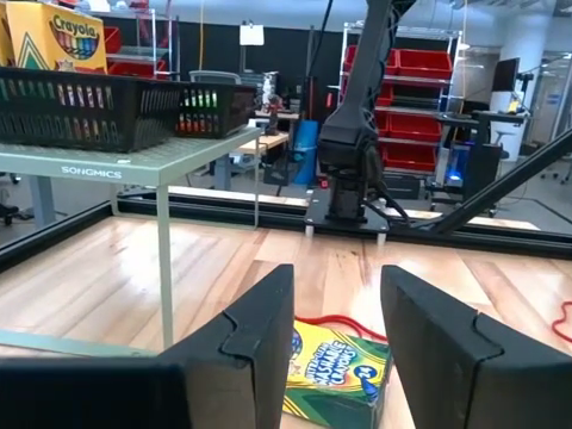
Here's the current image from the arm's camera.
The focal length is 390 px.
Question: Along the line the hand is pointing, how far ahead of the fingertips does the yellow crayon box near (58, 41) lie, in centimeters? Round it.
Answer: 22 cm

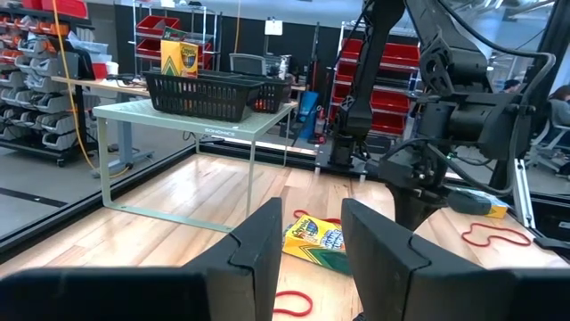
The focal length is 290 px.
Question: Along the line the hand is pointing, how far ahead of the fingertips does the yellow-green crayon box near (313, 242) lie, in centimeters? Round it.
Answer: 22 cm

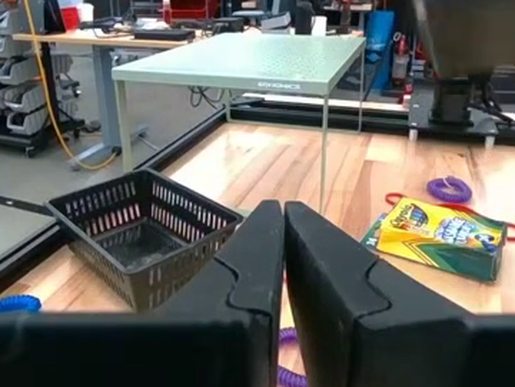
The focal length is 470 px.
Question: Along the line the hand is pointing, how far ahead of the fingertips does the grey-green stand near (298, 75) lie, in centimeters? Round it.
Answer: 35 cm

